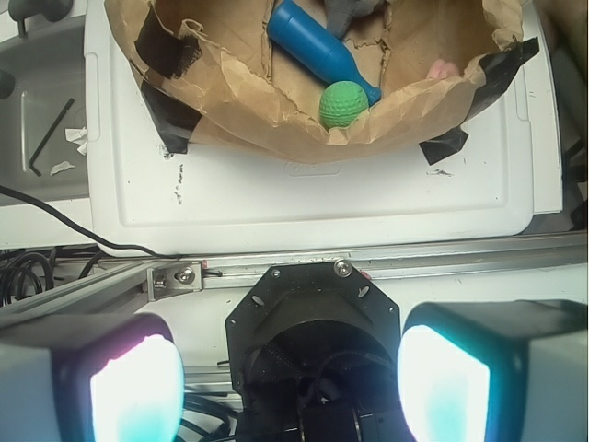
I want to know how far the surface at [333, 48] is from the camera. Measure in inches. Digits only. 10.4
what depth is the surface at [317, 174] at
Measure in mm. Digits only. 301
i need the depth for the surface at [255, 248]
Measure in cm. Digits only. 30.3
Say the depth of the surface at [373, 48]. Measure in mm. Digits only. 284
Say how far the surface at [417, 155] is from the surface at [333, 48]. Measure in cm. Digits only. 12.9
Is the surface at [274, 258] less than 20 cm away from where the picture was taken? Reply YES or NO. NO
